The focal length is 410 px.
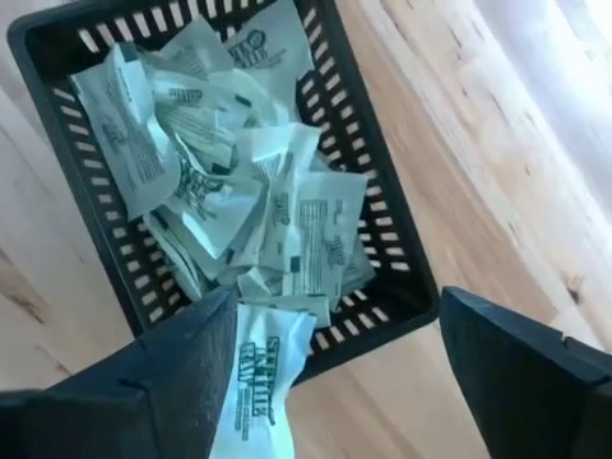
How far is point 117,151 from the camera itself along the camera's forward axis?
0.518ft

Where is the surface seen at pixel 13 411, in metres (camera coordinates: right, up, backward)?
(-0.025, -0.016, -0.036)

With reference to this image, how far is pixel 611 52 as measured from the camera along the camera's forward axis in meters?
0.241

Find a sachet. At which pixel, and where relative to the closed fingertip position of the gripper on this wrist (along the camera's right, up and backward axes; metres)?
(254, 384), offset (-0.029, -0.038, -0.043)

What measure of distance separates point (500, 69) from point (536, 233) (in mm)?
94

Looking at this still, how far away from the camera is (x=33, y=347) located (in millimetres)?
191

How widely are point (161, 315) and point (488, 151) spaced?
188 mm

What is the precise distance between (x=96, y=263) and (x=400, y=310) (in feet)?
0.463

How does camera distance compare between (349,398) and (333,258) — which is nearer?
(333,258)

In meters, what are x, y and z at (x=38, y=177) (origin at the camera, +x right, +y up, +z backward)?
(-0.123, 0.024, -0.189)

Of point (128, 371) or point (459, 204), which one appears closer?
point (128, 371)

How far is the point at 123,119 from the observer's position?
15.6 centimetres

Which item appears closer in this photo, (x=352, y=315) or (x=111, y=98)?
(x=111, y=98)

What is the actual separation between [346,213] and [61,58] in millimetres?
123

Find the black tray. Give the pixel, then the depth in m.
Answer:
(369, 230), 0.184 m

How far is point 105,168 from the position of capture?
0.164 m

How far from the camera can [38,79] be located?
142 mm

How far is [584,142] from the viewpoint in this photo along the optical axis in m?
0.240

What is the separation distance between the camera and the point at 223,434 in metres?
0.141
